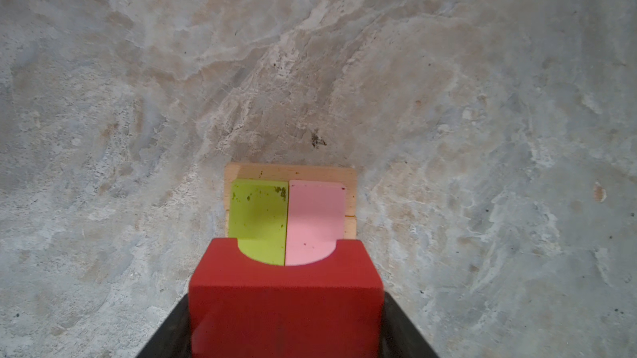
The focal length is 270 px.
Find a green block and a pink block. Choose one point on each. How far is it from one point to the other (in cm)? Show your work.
Green block: pixel (259, 198), depth ≈ 13.8 cm
Pink block: pixel (317, 200), depth ≈ 13.8 cm
Gap across the image ≈ 3.0 cm
Depth gap = 13.8 - 13.8 = 0.0 cm
Distance = √(gap across the image² + depth gap²) = √(3.0² + 0.0²) = 3.0 cm
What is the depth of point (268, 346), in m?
0.086
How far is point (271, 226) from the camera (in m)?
0.139
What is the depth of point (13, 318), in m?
0.173
